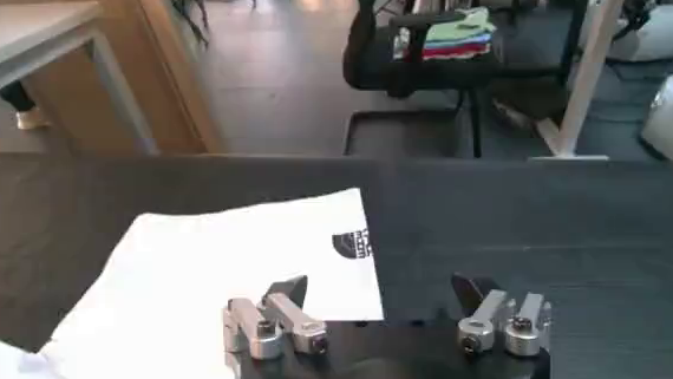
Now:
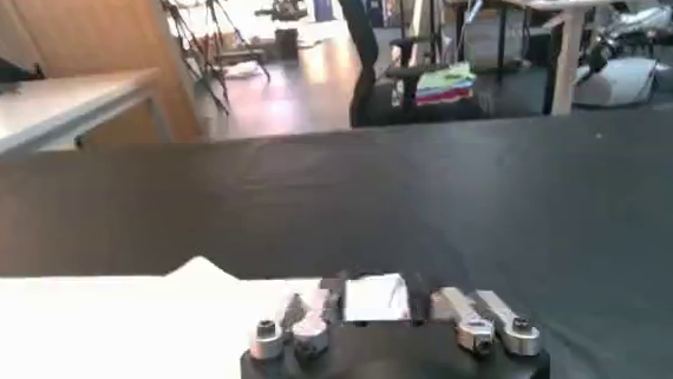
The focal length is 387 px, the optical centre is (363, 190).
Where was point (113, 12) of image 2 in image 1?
out of view
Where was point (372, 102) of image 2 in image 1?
[371, 51]
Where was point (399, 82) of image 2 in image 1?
[403, 29]
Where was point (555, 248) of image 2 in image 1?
out of view
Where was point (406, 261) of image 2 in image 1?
out of view
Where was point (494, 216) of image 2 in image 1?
out of view
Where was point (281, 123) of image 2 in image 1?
[267, 59]
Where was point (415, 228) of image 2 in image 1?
out of view
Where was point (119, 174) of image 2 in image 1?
out of view
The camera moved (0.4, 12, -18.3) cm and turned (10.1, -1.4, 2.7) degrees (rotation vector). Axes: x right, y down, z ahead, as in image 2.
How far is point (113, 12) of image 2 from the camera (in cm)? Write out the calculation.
Match in image 1: out of view, so can't triangulate
Depth by eye ≈ 128.3 cm
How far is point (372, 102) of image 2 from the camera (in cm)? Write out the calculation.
Match in image 1: (371, 51)
Lens distortion: small
Corrected for the turn = (371, 51) rotated by (-10.1, 1.4, -2.7) degrees = (375, 124)
Shift in y = 124 − 102 = 22 px
Pixels from centre = 124 − 190 = -66 px
Depth = (focal length × move down − pixels from centre × move ahead) ÷ shift = (387 × 12 − (-66) × (-18.3)) ÷ 22 = (4644 − 1207.8) ÷ 22 = 3436.2 ÷ 22 = 156.2 cm
